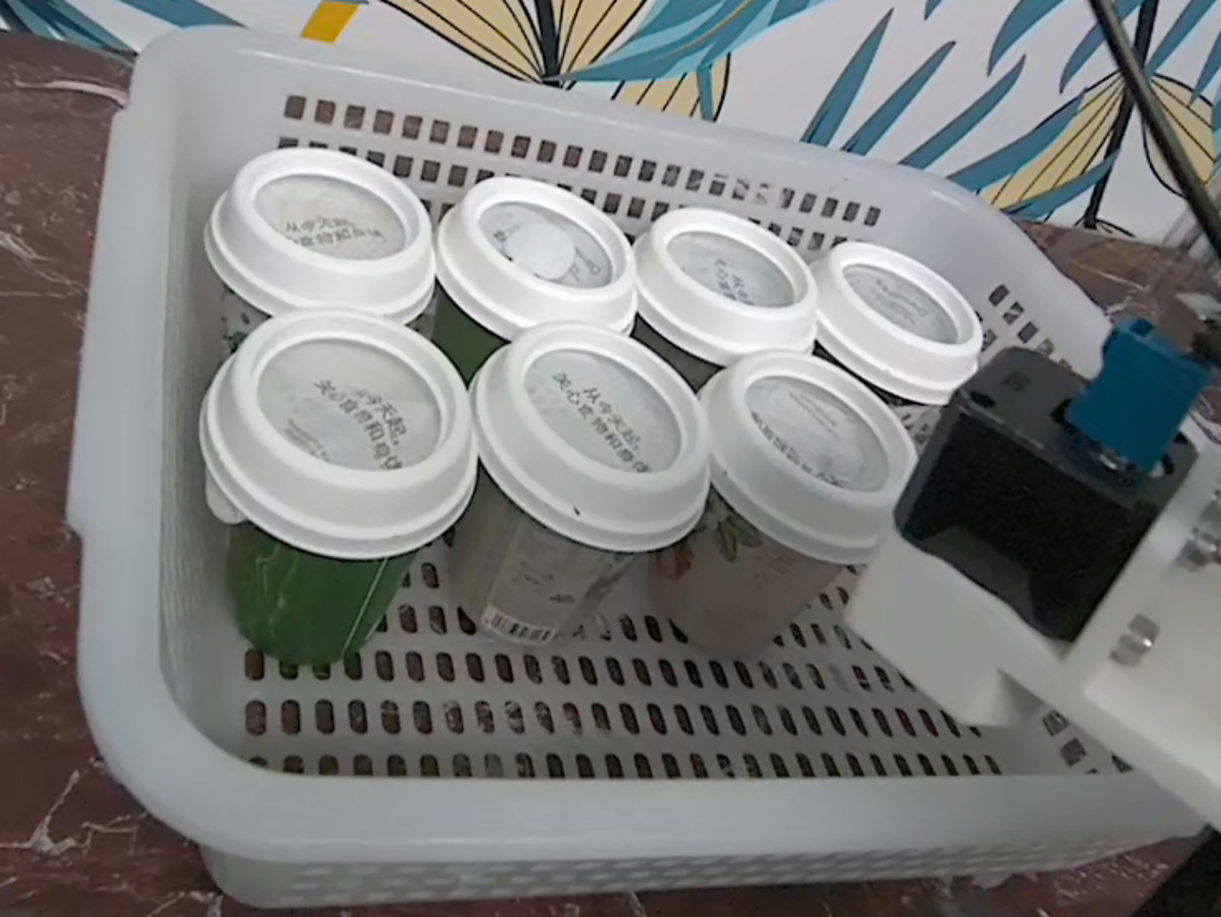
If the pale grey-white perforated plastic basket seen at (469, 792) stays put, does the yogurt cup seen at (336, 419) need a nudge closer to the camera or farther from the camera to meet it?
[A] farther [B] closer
[B]

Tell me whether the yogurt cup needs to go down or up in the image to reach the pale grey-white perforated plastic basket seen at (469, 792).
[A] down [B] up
[A]

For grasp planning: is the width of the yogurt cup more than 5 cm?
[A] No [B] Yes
[B]

